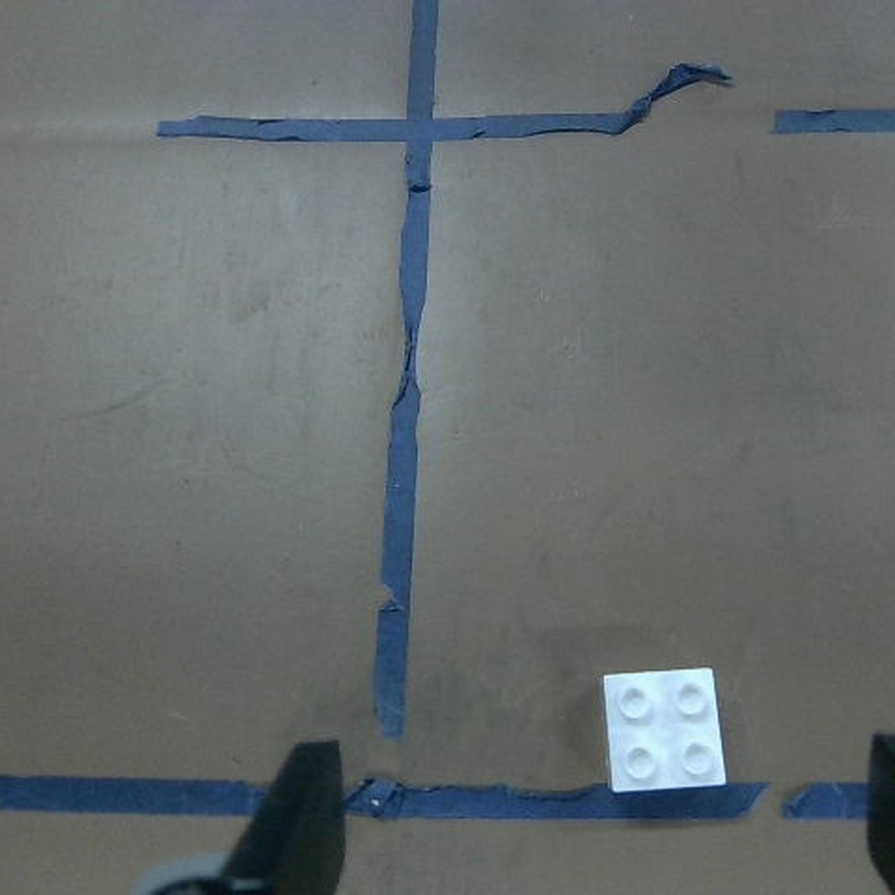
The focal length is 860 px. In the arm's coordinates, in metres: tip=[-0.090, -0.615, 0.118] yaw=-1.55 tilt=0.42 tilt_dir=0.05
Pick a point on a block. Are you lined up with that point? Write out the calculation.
Block: pixel (664, 713)
Going straight down, the gripper lands at: (584, 755)
Error right in the picture: about 0.022 m
Error up in the picture: about 0.011 m
Picture right, in the arm's axes = (cos(yaw), sin(yaw)) = (cos(-1.55), sin(-1.55)) = (0.021, -1.000)
Picture up, in the arm's axes = (-sin(yaw), cos(yaw)) = (1.000, 0.021)
Move = error right * picture right + error up * picture up = 0.022 * (0.021, -1.000) + 0.011 * (1.000, 0.021) = (0.011, -0.022) m
Goal = tip + move = (-0.090, -0.615) + (0.011, -0.022) = (-0.079, -0.637) m
Length of the move = sqrt(0.011^2 + (-0.022)^2) = 0.025 m
Lined up (within 0.02 m)? 0.025 >= 0.02, so no
